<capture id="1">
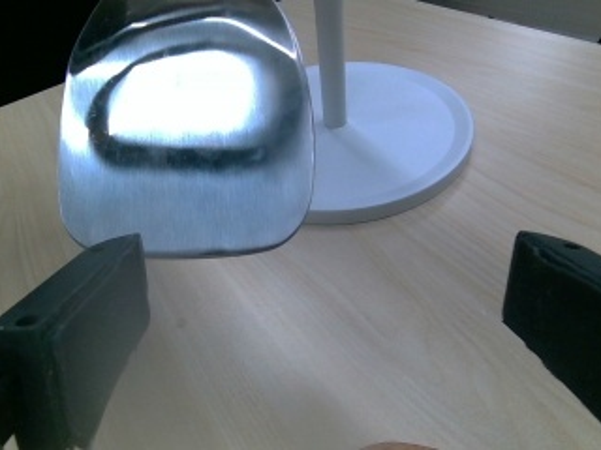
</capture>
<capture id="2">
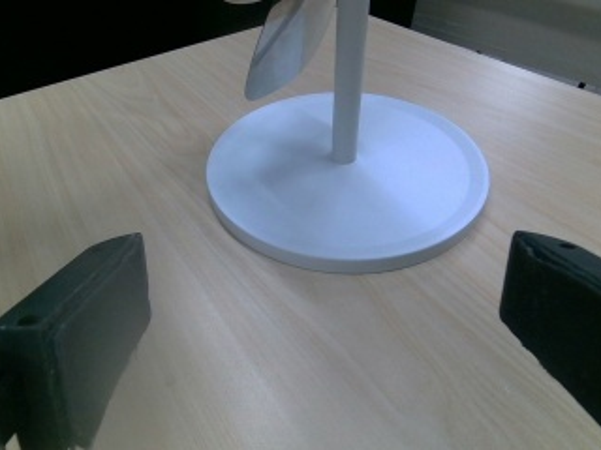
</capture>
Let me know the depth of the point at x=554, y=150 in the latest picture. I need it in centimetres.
33 centimetres
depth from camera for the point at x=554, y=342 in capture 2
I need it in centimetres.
8 centimetres
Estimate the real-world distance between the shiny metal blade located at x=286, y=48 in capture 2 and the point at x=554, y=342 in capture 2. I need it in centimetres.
24 centimetres
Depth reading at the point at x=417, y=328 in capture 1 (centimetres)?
21 centimetres
